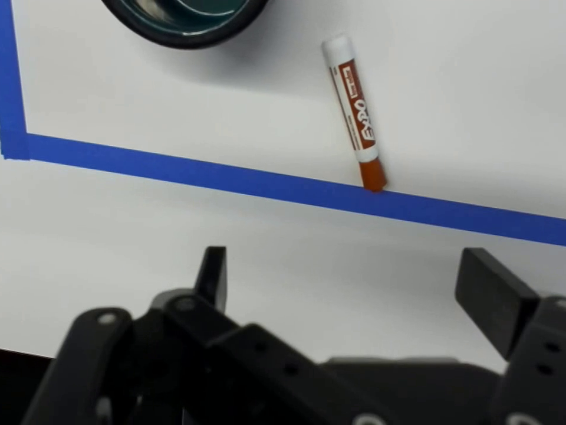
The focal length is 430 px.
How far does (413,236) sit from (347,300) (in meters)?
0.085

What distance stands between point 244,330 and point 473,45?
28.6 cm

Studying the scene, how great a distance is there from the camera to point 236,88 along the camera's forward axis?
0.324 meters

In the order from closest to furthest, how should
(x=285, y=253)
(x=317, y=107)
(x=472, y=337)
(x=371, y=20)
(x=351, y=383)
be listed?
(x=351, y=383) → (x=371, y=20) → (x=317, y=107) → (x=285, y=253) → (x=472, y=337)

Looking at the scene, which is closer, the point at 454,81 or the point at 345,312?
the point at 454,81

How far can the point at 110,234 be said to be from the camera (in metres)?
0.386

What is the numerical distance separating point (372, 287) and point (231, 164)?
16.9 centimetres

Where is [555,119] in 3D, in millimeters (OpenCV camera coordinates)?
(195, -67, 324)

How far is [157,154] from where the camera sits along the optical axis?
35.0 centimetres

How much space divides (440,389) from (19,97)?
368 mm

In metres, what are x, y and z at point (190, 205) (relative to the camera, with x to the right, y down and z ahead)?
(-0.080, -0.006, 0.369)

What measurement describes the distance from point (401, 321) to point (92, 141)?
1.037 ft

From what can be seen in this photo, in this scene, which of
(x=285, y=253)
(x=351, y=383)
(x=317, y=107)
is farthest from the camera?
(x=285, y=253)

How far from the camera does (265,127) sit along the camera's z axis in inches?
13.23

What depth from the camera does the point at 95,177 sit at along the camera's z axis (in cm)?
36.2

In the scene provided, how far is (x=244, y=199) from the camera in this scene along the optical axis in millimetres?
363

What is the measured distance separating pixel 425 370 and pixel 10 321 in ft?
1.564

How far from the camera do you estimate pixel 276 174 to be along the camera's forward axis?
1.155ft

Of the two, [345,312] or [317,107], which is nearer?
[317,107]

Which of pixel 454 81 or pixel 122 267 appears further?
pixel 122 267

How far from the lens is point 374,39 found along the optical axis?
305 millimetres

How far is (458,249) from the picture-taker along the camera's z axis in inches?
14.70

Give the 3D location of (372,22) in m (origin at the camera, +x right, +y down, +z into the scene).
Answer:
(0.061, -0.130, 0.301)
